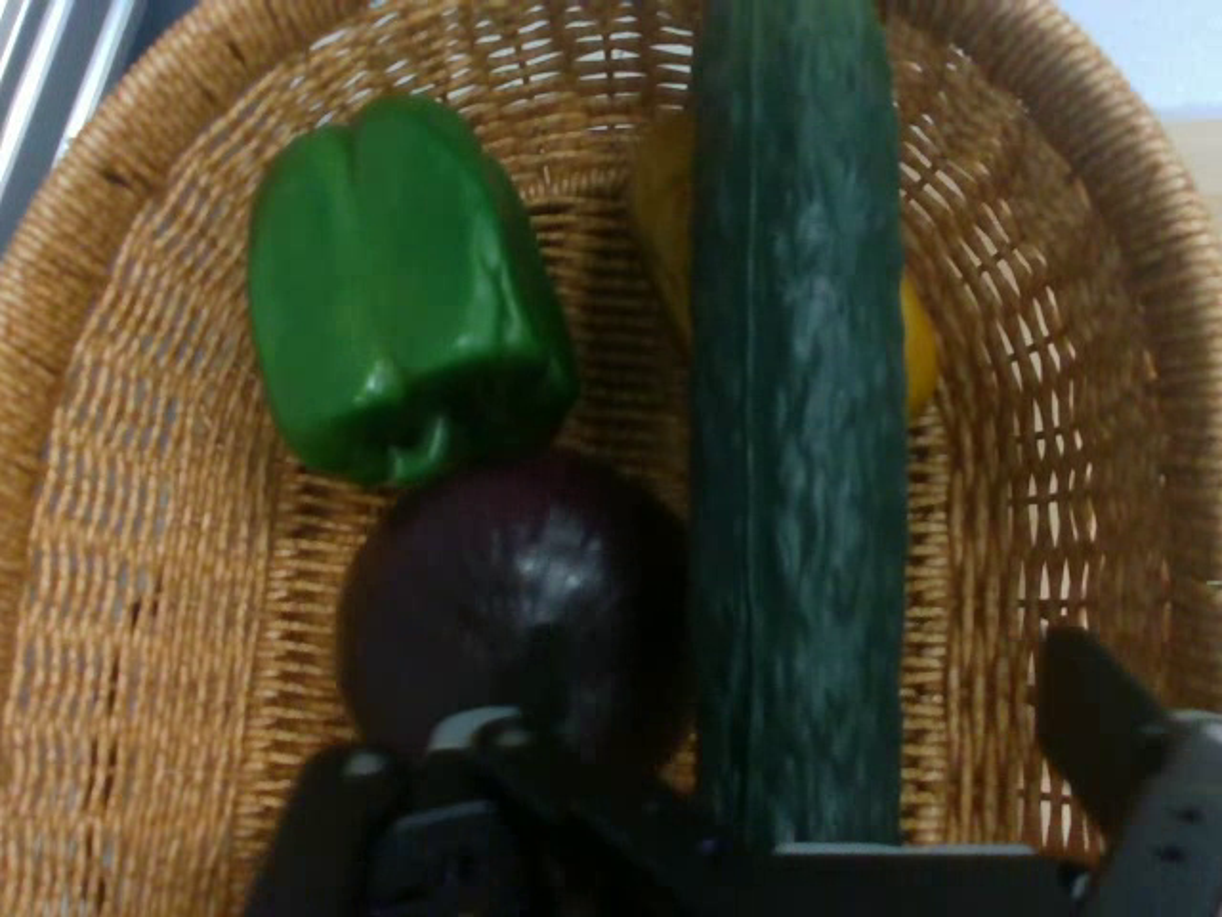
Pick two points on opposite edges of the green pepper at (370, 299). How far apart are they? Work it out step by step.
Physical size ≈ 6.7 cm
Edge pixels: (254, 333), (538, 250)
Apparent size = √((538 - 254)² + (333 - 250)²) = 296 px
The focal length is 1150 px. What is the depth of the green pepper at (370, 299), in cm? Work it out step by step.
Distance from the camera = focal length · physical size / apparent size = 1150 · 6.7 / 296 = 26.0 cm
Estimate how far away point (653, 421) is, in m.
0.296
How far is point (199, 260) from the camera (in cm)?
29.7
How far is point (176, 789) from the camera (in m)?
0.289
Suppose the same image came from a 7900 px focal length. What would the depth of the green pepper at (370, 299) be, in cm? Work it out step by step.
Distance from the camera = focal length · physical size / apparent size = 7900 · 6.7 / 296 = 178.8 cm
